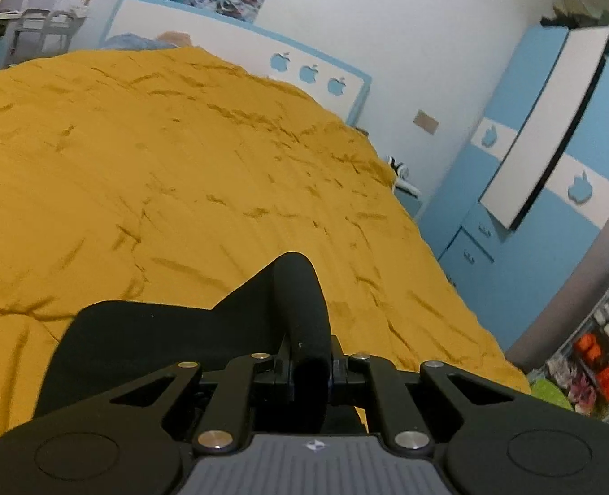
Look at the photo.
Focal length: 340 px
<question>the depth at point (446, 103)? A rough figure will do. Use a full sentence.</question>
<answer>The estimated depth of point (446, 103) from the camera is 1.9 metres.</answer>
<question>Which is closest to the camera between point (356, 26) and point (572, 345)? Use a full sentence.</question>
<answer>Of point (356, 26) and point (572, 345), the camera is closer to point (572, 345).</answer>
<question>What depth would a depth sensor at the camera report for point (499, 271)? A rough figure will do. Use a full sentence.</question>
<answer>Point (499, 271) sits 1.6 metres from the camera.</answer>
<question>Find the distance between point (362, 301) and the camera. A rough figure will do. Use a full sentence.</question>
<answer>The camera is separated from point (362, 301) by 0.5 metres.</answer>
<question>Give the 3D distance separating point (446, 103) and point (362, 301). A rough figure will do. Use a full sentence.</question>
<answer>The Euclidean distance from point (446, 103) to point (362, 301) measures 2.0 metres.</answer>
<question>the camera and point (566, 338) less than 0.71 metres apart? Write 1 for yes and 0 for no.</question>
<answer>0</answer>
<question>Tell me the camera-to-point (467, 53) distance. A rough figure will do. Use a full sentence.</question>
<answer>Point (467, 53) sits 1.7 metres from the camera.</answer>
